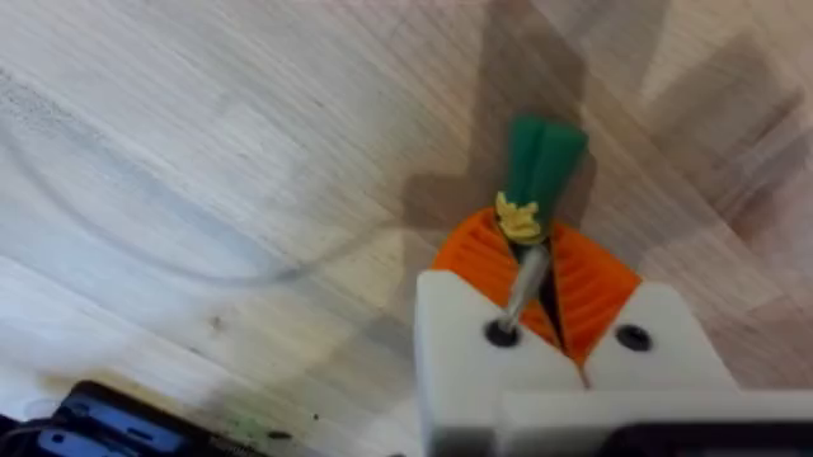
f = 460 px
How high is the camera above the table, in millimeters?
181 mm.
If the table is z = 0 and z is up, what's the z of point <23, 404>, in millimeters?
0 mm.
